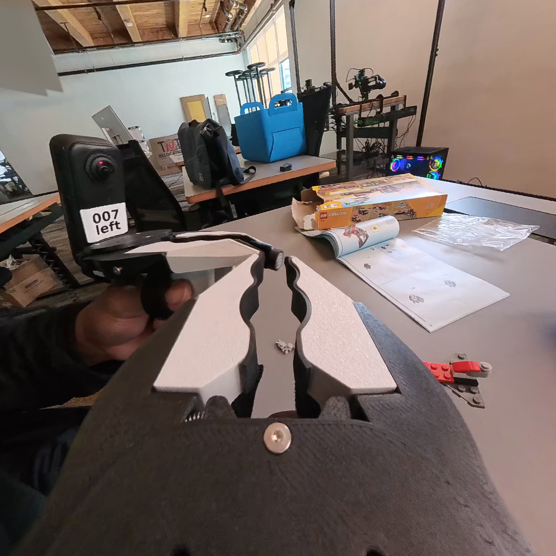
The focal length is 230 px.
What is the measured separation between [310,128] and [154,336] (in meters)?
1.617

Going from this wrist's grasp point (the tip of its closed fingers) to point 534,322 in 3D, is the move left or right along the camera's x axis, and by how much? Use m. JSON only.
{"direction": "right", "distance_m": 0.283}

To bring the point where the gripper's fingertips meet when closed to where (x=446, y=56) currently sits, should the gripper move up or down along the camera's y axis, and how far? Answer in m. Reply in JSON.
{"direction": "up", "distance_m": 2.186}

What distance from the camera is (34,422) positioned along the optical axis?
0.294 meters

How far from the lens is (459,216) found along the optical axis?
0.468m

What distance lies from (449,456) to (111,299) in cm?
21.5

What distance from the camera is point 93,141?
0.594 feet

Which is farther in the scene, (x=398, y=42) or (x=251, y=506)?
(x=398, y=42)

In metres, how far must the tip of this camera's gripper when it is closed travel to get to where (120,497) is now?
0.126

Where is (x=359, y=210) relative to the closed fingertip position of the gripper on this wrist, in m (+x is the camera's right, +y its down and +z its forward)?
(0.174, -0.129, 0.343)

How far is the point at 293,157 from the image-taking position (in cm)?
144.5

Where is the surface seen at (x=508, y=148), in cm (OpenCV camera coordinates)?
(207.7, -117.3, 210.6)

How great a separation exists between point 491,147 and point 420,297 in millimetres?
2934

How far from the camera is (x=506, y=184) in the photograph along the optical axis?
86.36 inches

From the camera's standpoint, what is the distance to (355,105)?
2.366 m

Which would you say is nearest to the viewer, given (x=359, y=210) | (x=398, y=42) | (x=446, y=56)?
(x=359, y=210)

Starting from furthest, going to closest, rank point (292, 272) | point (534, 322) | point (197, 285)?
point (534, 322) → point (197, 285) → point (292, 272)

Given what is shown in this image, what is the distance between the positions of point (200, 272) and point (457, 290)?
328mm

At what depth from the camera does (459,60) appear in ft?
7.329

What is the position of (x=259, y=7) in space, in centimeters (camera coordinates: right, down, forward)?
(-40.4, -577.3, 497.1)

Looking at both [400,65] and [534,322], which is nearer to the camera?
[534,322]

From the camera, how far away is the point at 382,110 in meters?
2.450

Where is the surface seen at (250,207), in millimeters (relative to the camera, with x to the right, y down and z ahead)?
(-147, -373, 1230)

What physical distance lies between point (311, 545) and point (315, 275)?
0.290 ft

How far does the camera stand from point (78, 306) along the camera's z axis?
8.52 inches

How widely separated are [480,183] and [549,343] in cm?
298.9

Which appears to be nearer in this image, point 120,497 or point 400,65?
point 120,497
